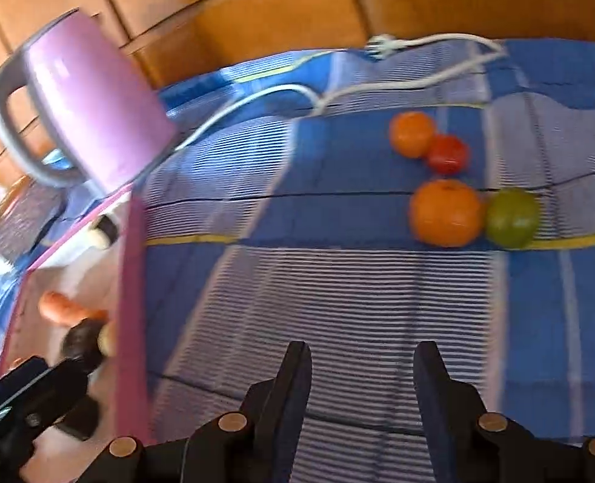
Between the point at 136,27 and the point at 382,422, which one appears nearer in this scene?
the point at 382,422

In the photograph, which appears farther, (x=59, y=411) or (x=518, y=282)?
(x=518, y=282)

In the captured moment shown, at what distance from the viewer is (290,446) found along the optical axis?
7.9 centimetres

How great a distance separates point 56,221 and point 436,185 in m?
0.601

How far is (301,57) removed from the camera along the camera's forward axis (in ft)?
1.486

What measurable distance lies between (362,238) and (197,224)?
0.145 metres

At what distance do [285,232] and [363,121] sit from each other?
0.127m

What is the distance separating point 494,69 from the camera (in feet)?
0.932

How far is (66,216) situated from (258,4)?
0.425 meters

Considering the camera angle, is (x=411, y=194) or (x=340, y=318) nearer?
(x=340, y=318)

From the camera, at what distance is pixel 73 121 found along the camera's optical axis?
35.9 cm

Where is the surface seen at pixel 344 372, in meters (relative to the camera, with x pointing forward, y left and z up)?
(0.166, -0.021, -0.061)

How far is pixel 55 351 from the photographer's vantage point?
0.273 metres

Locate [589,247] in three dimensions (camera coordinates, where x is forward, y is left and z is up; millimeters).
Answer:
(151, -152, -2)

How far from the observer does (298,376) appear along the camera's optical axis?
9.9cm

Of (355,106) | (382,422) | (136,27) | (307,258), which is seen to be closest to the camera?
(382,422)

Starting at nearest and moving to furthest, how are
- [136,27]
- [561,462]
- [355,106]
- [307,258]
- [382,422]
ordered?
1. [561,462]
2. [382,422]
3. [307,258]
4. [355,106]
5. [136,27]

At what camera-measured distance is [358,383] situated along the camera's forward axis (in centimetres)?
15.9

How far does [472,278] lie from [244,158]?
0.241 metres

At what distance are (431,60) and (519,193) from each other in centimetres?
24.0

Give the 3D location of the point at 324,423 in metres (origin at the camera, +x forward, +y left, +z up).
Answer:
(0.150, -0.010, -0.080)

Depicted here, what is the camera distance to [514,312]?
15.1 centimetres

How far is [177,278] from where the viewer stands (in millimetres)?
264
